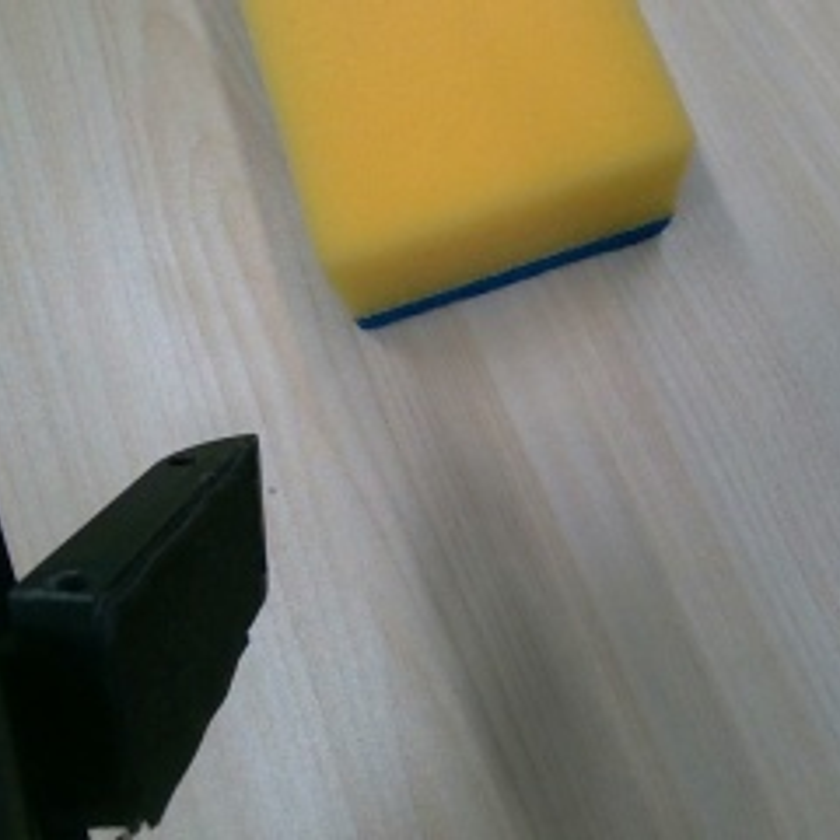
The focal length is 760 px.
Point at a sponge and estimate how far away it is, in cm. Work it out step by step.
Pixel: (477, 141)
Opposite edges: (293, 168), (658, 56)
Size in the image = √((658 − 293)² + (168 − 56)²) = 382 px
Real size ≈ 6.8 cm
Distance from the camera = focal length × real size ÷ size in the image = 760 × 6.8 ÷ 382 = 13.5 cm
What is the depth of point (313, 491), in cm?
15.6
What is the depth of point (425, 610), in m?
0.150
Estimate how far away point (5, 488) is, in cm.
16.0
